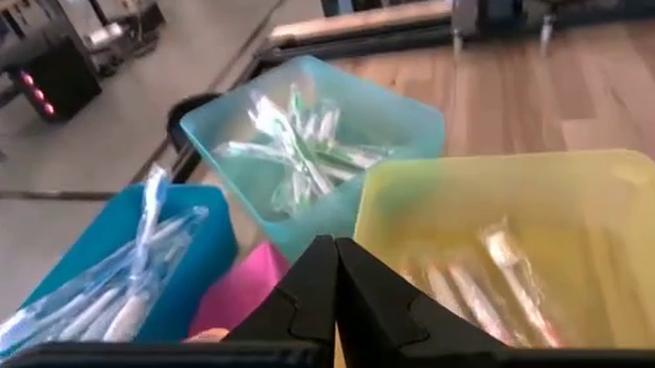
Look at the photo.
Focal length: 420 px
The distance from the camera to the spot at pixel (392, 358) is 2.4 inches.
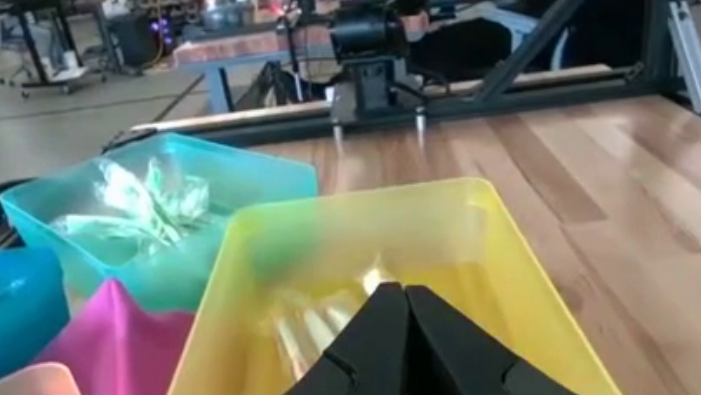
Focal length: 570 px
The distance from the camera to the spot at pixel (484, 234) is 15.9 inches.
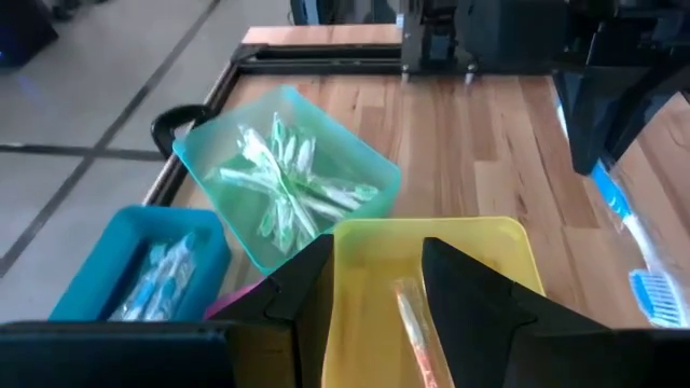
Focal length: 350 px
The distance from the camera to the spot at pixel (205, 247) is 15.1 inches.
